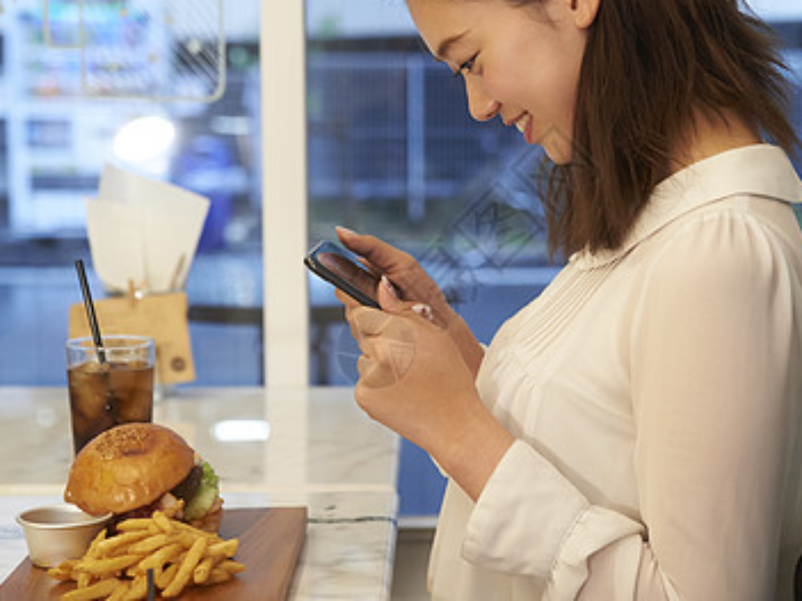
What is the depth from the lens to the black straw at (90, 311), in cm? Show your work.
Edge pixels: (77, 259), (103, 363)
True span across the line of sight: about 13.3 cm
Apparent span = sqrt((103 - 77)^2 + (363 - 259)^2) = 107 px
Focal length: about 1080 px
Depth = focal length * true span / apparent span = 1080 * 13.3 / 107 = 134.2 cm
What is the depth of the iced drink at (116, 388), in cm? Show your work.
Edge pixels: (75, 338), (75, 455)
True span across the line of sight: about 14.6 cm
Apparent span = 455 - 338 = 117 px
Depth = focal length * true span / apparent span = 1080 * 14.6 / 117 = 134.8 cm
